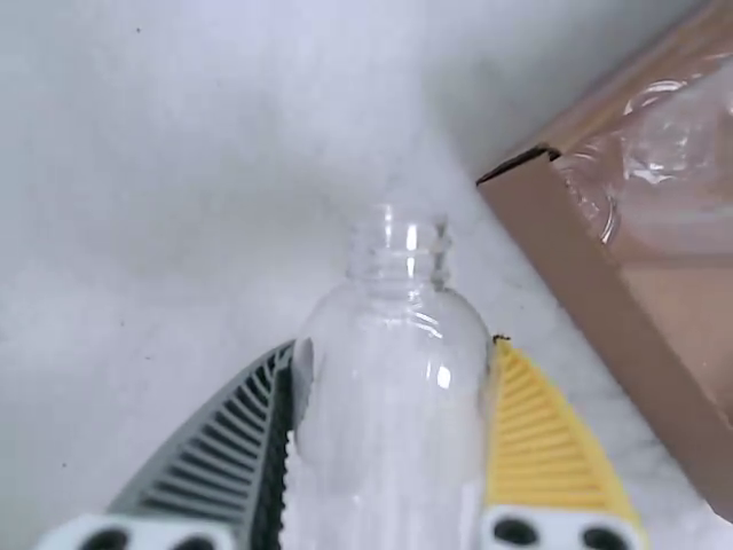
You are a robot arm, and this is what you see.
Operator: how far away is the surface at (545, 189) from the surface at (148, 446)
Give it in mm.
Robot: Around 138 mm
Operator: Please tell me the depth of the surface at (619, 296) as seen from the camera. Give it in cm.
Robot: Around 13 cm
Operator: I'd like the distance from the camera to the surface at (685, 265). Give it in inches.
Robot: Around 7 in
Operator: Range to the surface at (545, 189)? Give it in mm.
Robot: Around 131 mm
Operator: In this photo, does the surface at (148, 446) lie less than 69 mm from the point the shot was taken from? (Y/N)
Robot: N
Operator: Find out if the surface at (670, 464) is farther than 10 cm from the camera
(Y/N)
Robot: Y
